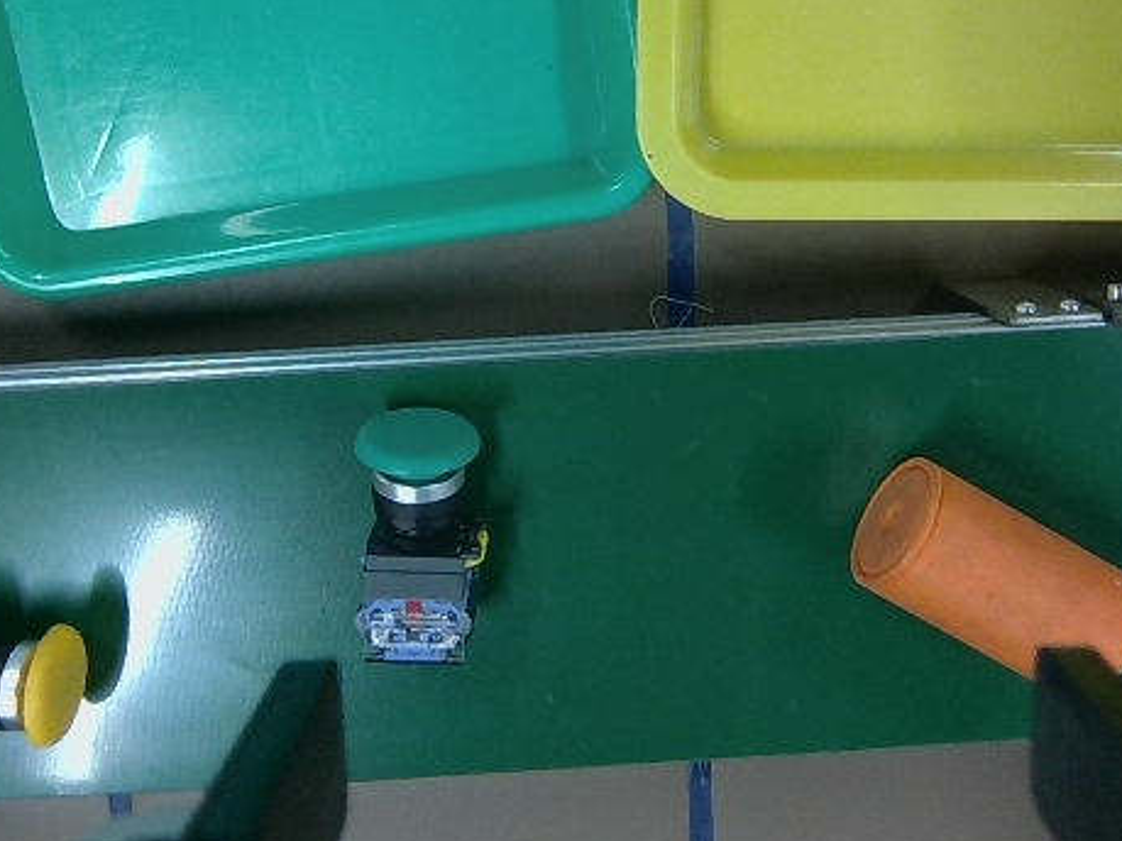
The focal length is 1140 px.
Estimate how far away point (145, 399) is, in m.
0.369
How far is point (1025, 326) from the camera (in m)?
0.372
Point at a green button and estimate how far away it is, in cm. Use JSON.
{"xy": [414, 446], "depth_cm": 36.1}
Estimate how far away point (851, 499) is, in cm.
38.0
